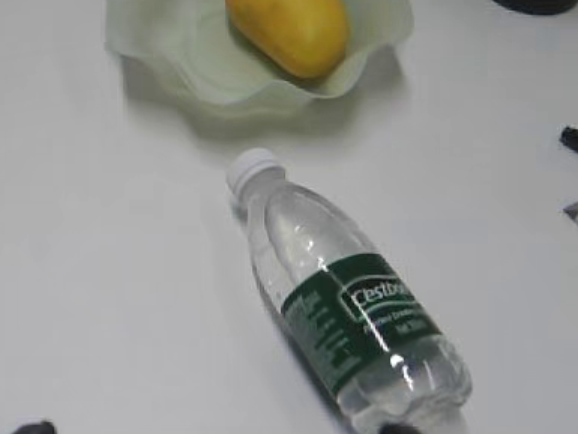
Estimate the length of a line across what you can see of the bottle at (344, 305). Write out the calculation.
Real size ≈ 17.6 cm
Opposite edges: (240, 157), (426, 423)
Apparent size = sqrt((426 - 240)^2 + (423 - 157)^2) = 325 px
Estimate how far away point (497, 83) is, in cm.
50.5
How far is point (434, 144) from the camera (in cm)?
47.3
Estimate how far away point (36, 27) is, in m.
0.539
